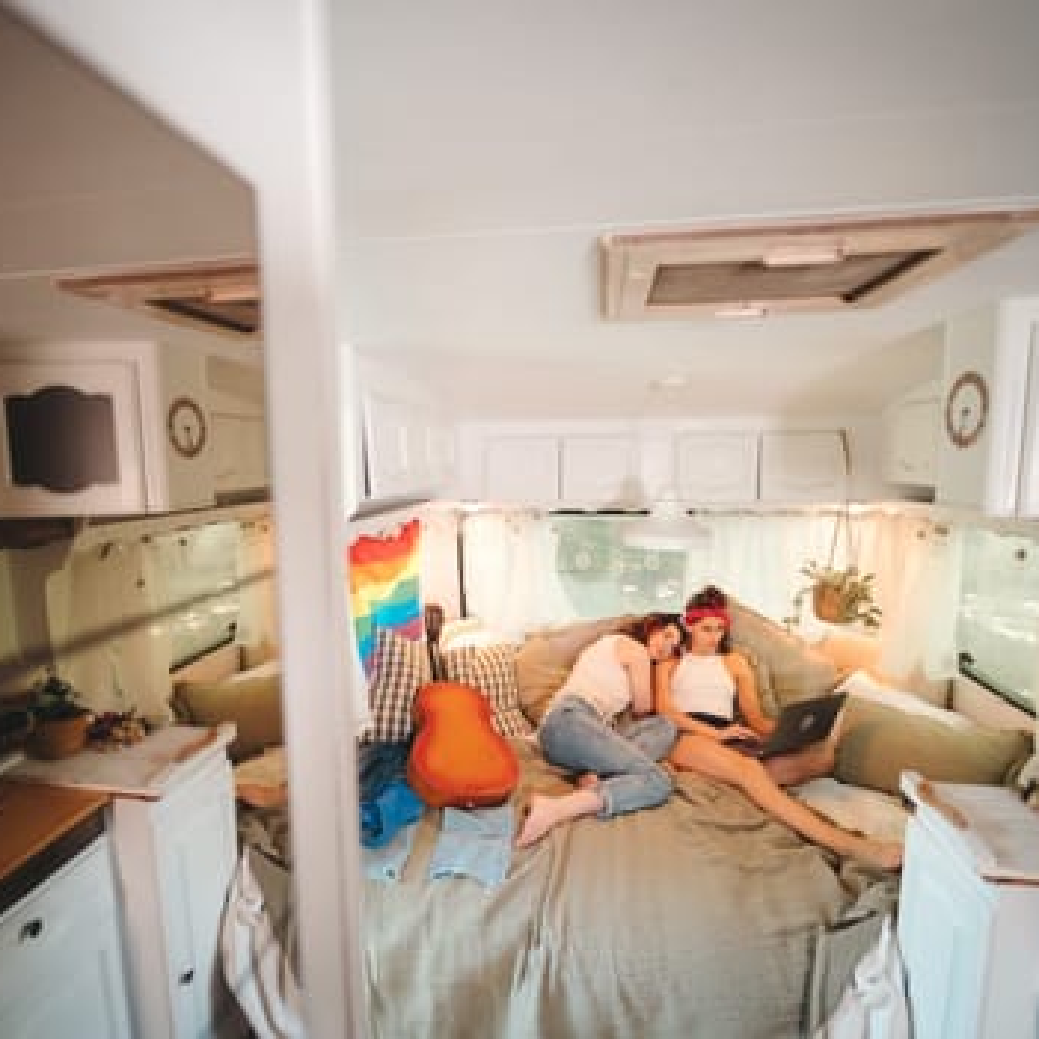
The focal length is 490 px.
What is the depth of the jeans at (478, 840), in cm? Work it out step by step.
Edge pixels: (434, 850), (514, 850)
Actual size ≈ 27.0 cm
Apparent size = 514 - 434 = 80 px
Distance from the camera = focal length × actual size / apparent size = 490 × 27.0 / 80 = 165.4 cm
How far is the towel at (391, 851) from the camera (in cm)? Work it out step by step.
Edge pixels: (415, 821), (367, 876)
Actual size ≈ 24.3 cm
Apparent size = √((415 - 367)² + (876 - 821)²) = 73 px
Distance from the camera = focal length × actual size / apparent size = 490 × 24.3 / 73 = 163.1 cm
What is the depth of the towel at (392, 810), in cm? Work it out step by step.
Edge pixels: (361, 842), (420, 798)
Actual size ≈ 26.3 cm
Apparent size = √((420 - 361)² + (842 - 798)²) = 74 px
Distance from the camera = focal length × actual size / apparent size = 490 × 26.3 / 74 = 174.1 cm
